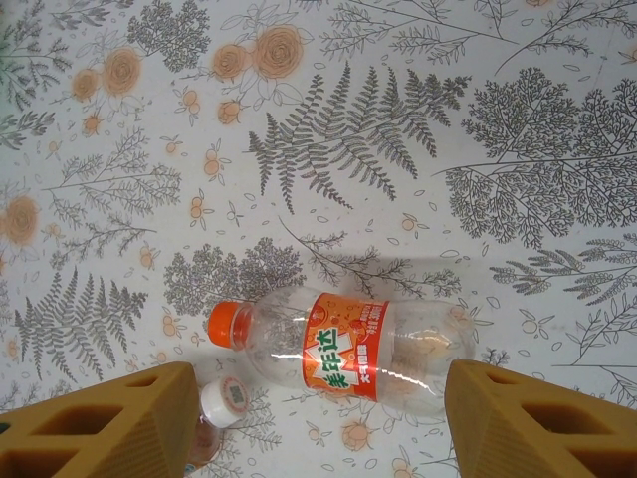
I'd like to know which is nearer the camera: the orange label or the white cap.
the orange label
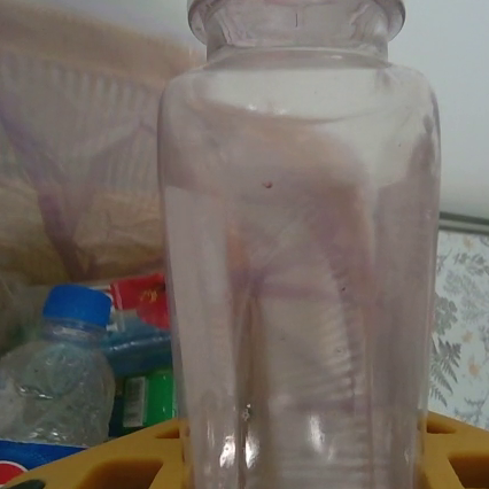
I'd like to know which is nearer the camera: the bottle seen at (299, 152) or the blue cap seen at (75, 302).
the bottle
